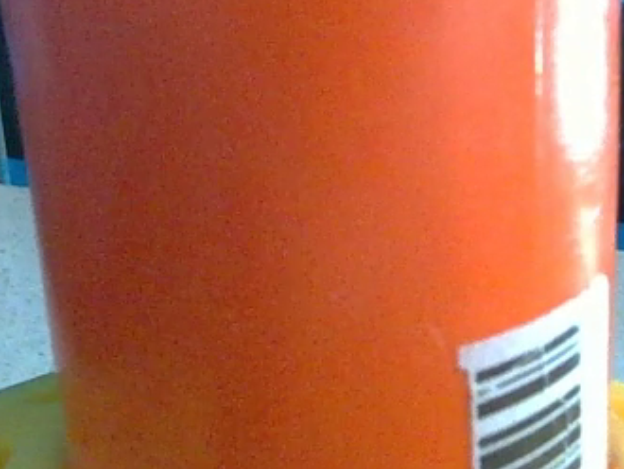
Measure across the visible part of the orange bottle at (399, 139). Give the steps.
Real span: about 4.4 cm
Endpoints: (25, 139), (617, 139)
Span in pixels = 617 - 25 = 592 px
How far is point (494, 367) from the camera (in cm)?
5.1
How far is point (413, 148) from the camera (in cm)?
4.6
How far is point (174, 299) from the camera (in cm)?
4.8
